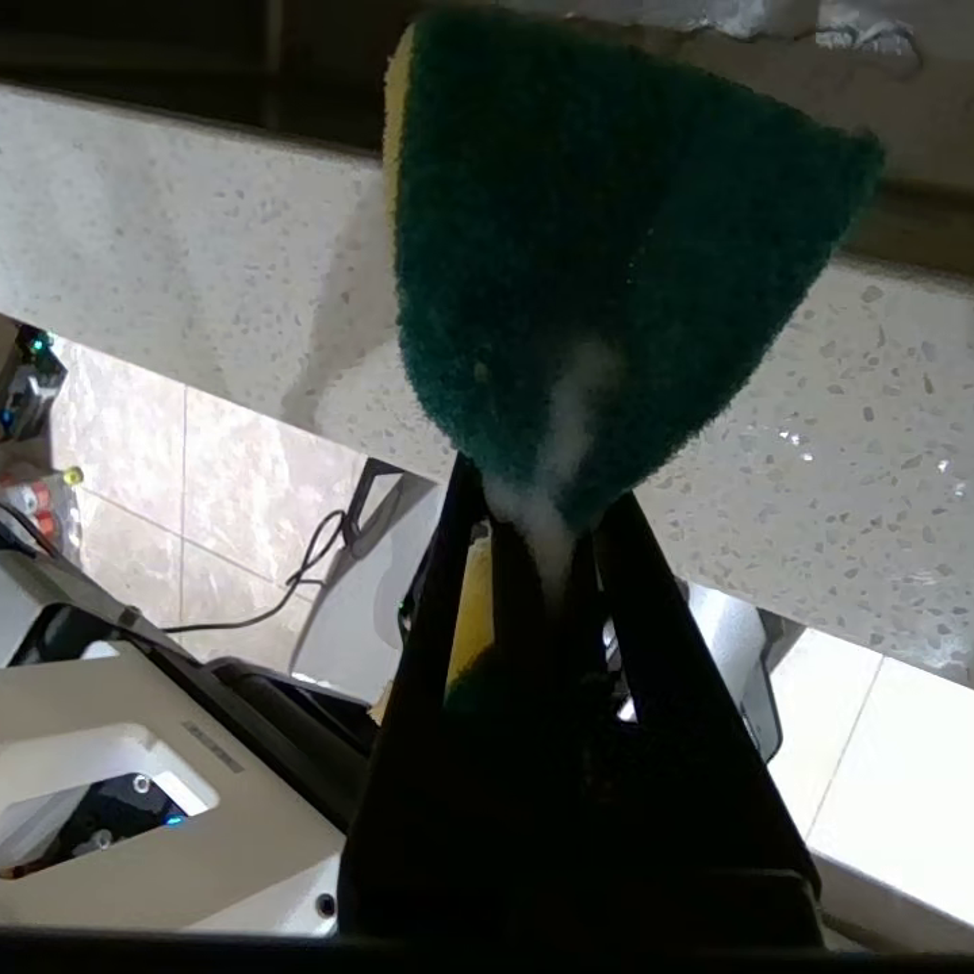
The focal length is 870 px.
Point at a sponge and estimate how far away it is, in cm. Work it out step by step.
Position in the image: (625, 200)
Opposite edges: (488, 493), (658, 58)
Span in pixels = sqrt((658 - 488)^2 + (493 - 58)^2) = 467 px
True span: about 4.9 cm
Distance from the camera = focal length * true span / span in pixels = 870 * 4.9 / 467 = 9.1 cm
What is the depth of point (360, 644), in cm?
120.9
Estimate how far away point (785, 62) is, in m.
0.395
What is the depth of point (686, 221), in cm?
8.9
